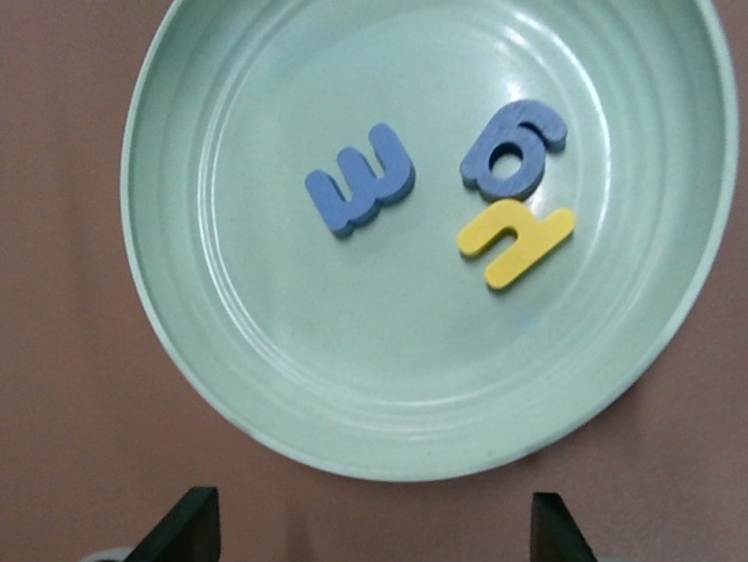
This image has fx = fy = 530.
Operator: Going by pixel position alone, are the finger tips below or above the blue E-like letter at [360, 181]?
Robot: The finger tips appear below the blue E-like letter at [360, 181] in the picture.
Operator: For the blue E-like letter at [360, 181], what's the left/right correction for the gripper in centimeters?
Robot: That's 0.7cm left.
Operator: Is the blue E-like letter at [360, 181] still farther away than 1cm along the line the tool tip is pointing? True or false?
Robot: True.
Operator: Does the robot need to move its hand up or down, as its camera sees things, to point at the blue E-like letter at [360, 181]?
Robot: Shift up, then it points at the blue E-like letter at [360, 181].
